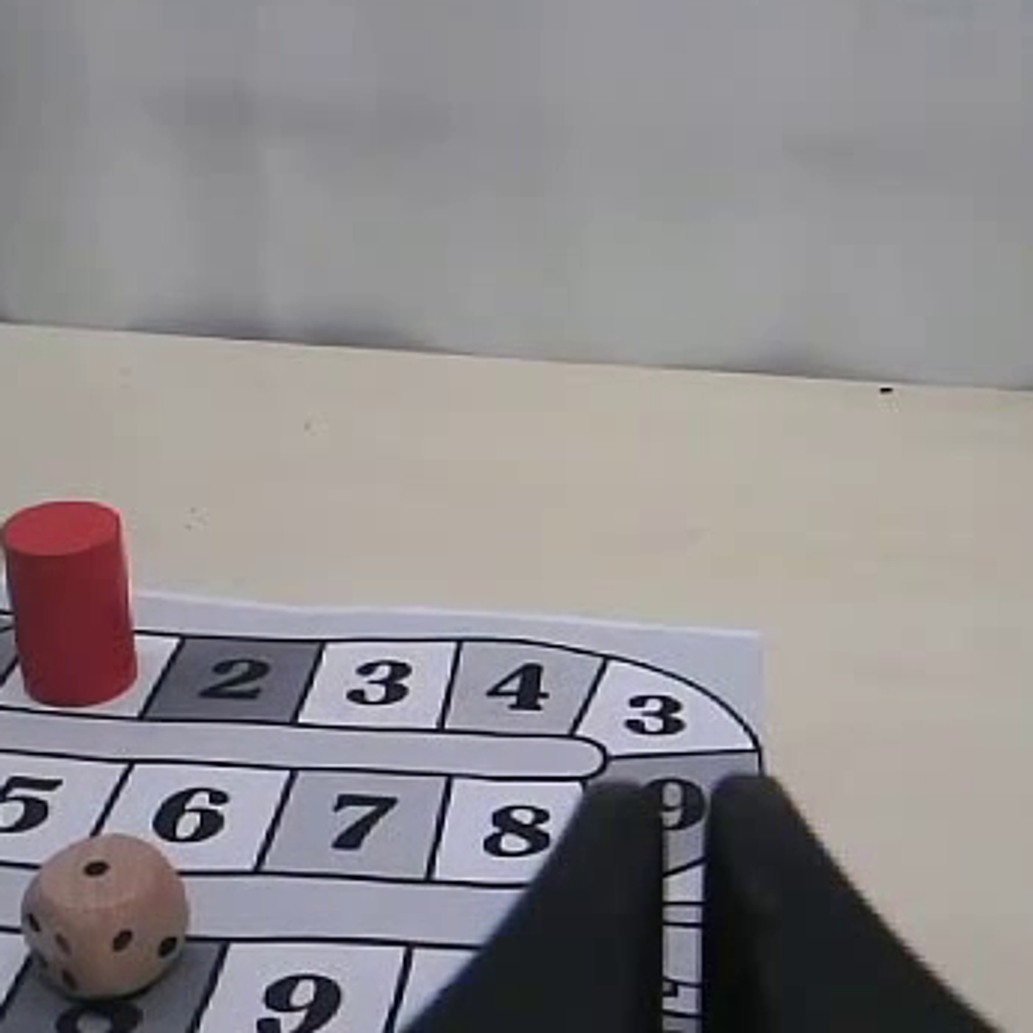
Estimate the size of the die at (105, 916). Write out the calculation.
Real span ≈ 3.9 cm
Edge pixels: (65, 848), (147, 986)
Span in the image = √((147 - 65)² + (986 - 848)²) = 161 px
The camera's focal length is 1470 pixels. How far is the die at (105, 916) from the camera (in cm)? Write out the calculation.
Depth = focal length × real span / span in the image = 1470 × 3.9 / 161 = 35.6 cm
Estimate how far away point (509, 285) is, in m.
0.699
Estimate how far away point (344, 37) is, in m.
0.636
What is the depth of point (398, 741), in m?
0.452
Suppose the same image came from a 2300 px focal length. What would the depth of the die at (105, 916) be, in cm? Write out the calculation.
Depth = focal length × real span / span in the image = 2300 × 3.9 / 161 = 55.7 cm
